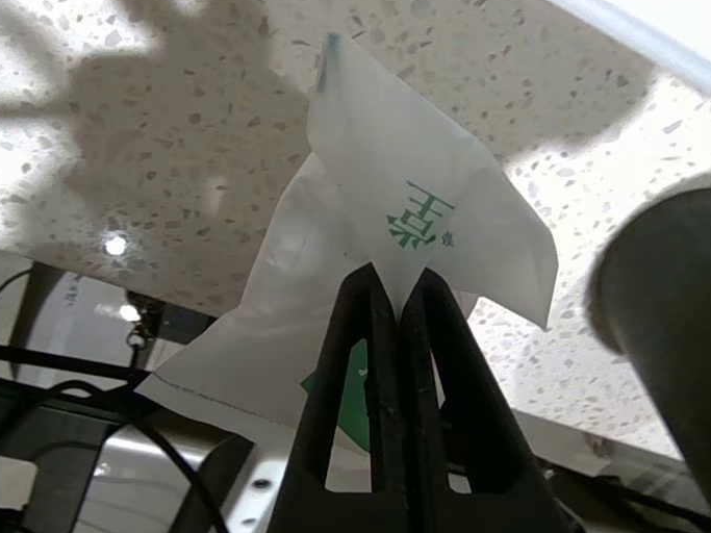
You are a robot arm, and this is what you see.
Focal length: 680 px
what is distance of the sachet at (388, 248) to the camera
=> about 0.122 m
How far is the spot at (644, 229) from where the picture was taken?
=> about 0.221 m
Going by depth from the camera, is the spot at (59, 375) the nearer one relative to the spot at (8, 21)? (Y/N)
=> N
The spot at (594, 500) is how far from the camera?
=> about 0.473 m
Now find how far the spot at (594, 500) is from the sachet at (388, 248).
=> about 0.423 m
Work out how far the spot at (504, 231) is from the camera's viewpoint.
=> about 0.130 m
I want the one farther from the camera, the spot at (44, 244) or the spot at (224, 13).
=> the spot at (44, 244)
Distance, the spot at (224, 13) to the spot at (504, 231)?
=> about 0.096 m
